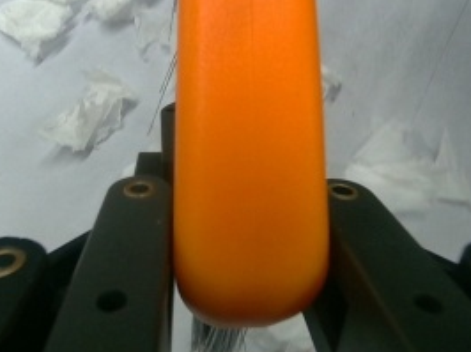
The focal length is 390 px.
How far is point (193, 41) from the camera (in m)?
0.075
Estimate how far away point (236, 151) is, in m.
0.072
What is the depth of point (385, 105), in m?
0.223
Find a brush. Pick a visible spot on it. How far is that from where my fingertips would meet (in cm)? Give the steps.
Where the fingertips would meet: pixel (210, 153), depth ≈ 10.8 cm
Brush: pixel (252, 209), depth ≈ 6.9 cm
Forward = object depth - fingertip depth = 6.9 - 10.8 = -3.9 cm
Right of the fingertips ≈ 0.6 cm
Down from the fingertips ≈ 1.2 cm
Distance = sqrt(forward^2 + right^2 + down^2) = sqrt((-3.9)^2 + 0.6^2 + 1.2^2) = 4.1 cm
